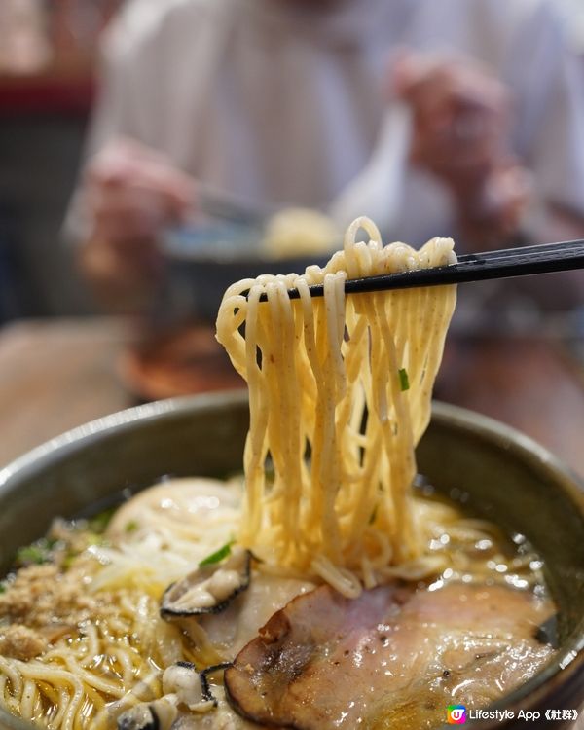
### Along the viewing direction, how far away is the cooked oyster at column 208, row 587?
[A] 60.9 cm [B] 15.8 cm [C] 119.4 cm [D] 31.0 cm
D

### Now find how far the cooked oyster at column 208, row 587 is from the surface at column 492, row 268.
[A] 13.3 cm [B] 26.5 cm
A

### The surface at column 582, row 446 — depth?
[A] 40.7 cm [B] 87.6 cm [C] 27.7 cm [D] 59.7 cm
A

